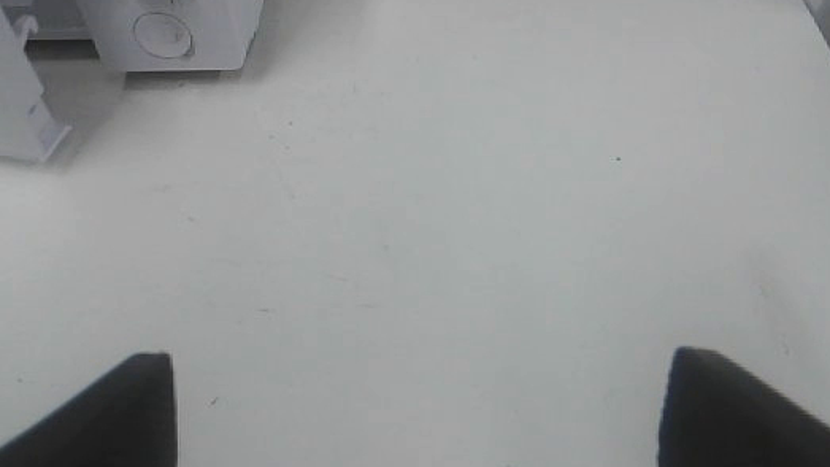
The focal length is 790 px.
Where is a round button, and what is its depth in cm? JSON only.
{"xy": [162, 34], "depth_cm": 50.1}
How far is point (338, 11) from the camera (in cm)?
58.9
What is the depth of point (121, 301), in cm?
42.8
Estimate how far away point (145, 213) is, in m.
0.466
